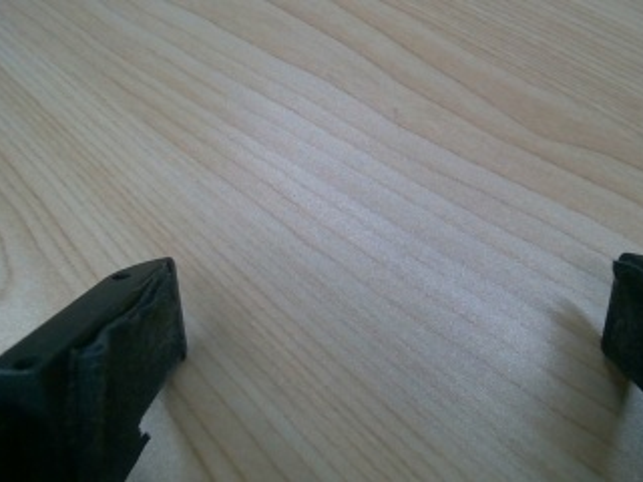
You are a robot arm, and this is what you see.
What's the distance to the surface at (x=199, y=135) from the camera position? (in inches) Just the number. 5.0
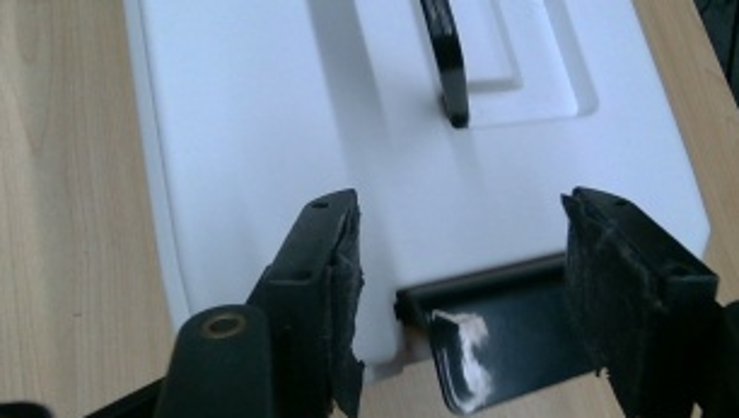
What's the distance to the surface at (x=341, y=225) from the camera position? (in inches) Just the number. 3.6
